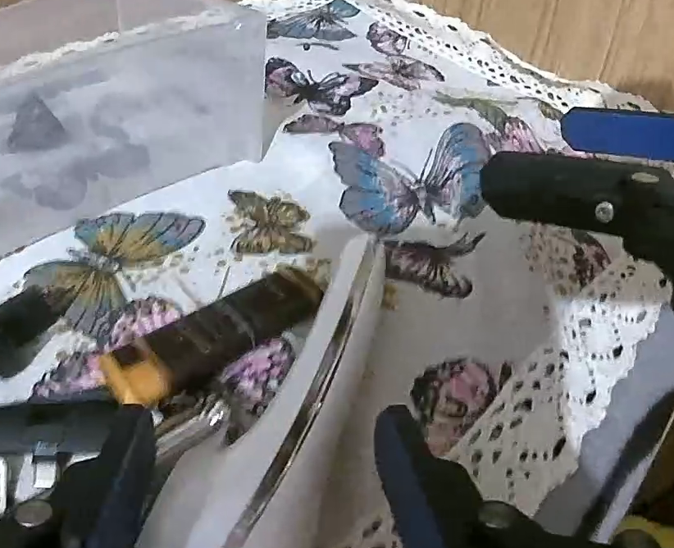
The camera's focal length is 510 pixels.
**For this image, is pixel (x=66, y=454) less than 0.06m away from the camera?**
No.

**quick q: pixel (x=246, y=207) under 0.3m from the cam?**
Yes.

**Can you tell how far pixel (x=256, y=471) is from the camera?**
0.100m.

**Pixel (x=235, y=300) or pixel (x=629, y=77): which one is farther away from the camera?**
Pixel (x=629, y=77).

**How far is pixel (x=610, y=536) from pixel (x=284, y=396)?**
0.113m.

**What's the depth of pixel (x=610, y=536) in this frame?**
0.126m.

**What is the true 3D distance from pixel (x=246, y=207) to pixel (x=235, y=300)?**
0.065m.

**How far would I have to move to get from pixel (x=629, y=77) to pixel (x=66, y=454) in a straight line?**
0.366m.

